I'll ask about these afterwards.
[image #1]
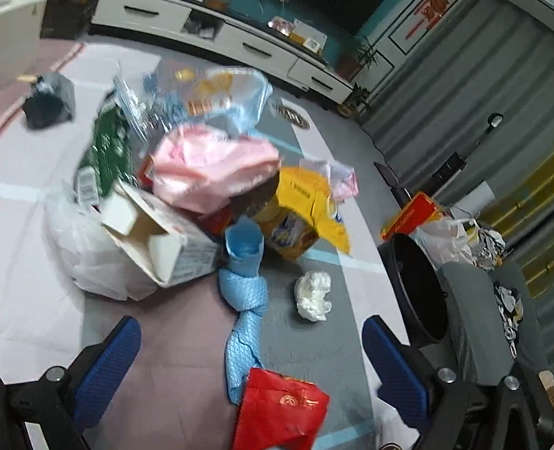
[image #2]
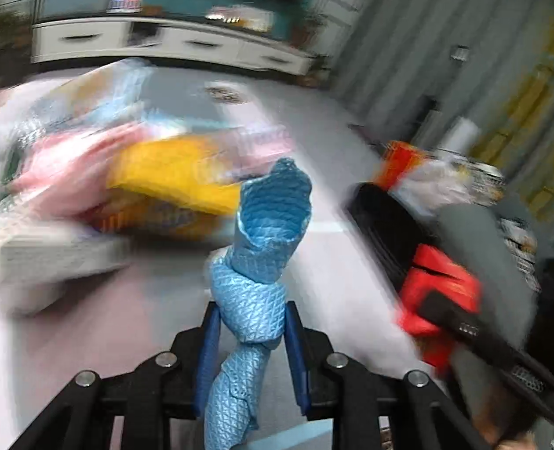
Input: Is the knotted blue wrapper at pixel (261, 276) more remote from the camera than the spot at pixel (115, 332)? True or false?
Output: False.
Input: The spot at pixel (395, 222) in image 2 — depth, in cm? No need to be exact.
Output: About 49cm.
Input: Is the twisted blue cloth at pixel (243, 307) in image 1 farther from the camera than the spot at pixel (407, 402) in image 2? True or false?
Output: True.
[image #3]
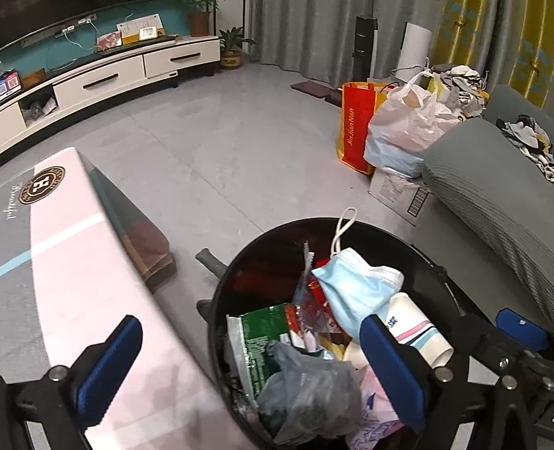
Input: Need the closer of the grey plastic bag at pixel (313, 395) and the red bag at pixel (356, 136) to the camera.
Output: The grey plastic bag.
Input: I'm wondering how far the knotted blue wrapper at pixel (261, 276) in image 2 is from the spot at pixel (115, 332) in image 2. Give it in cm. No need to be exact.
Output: About 14cm.
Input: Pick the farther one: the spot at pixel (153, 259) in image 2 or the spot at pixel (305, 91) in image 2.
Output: The spot at pixel (305, 91) in image 2.
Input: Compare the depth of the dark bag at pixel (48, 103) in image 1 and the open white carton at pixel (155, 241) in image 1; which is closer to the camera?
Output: The open white carton.
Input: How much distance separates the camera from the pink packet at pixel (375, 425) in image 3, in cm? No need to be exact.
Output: About 14cm.
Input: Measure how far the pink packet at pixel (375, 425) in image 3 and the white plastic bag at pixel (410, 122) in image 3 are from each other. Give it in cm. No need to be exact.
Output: About 78cm.
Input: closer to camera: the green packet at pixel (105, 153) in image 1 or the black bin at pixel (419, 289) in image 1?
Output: The green packet.
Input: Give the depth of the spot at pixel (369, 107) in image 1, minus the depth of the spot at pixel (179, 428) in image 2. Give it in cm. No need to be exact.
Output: 239cm.
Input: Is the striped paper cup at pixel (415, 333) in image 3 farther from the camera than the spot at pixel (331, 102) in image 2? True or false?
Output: False.
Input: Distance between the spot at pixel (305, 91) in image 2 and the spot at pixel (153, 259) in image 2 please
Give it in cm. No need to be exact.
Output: About 234cm.
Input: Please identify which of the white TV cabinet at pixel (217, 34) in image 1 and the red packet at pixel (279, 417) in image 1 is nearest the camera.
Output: The red packet.
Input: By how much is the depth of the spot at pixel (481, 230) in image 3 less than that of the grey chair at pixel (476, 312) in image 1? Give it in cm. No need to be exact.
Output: 27cm.
